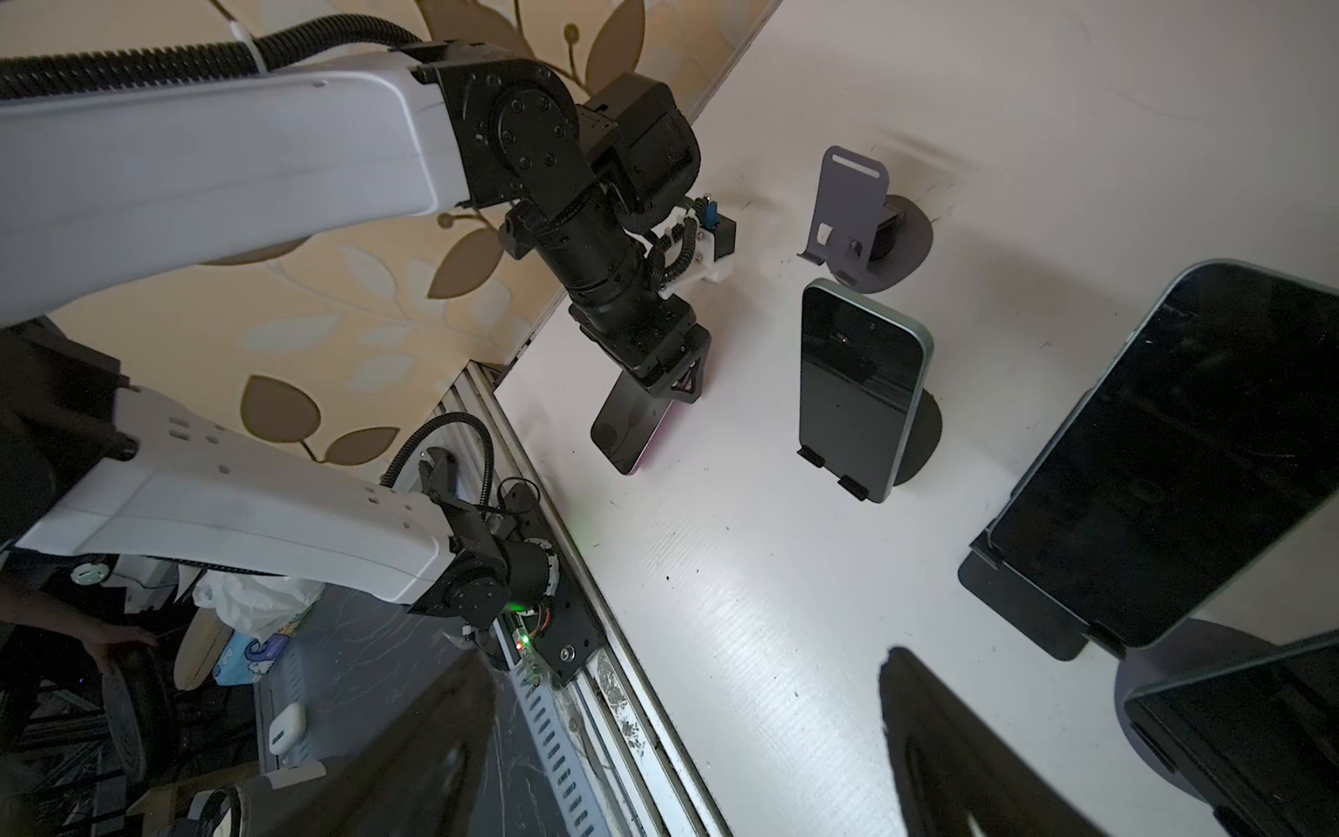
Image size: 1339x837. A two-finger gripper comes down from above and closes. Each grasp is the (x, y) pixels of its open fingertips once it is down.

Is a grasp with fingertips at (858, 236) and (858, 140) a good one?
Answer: No

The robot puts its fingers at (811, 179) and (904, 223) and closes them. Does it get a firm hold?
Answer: Yes

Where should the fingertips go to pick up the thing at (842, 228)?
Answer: [[812, 177], [893, 236]]

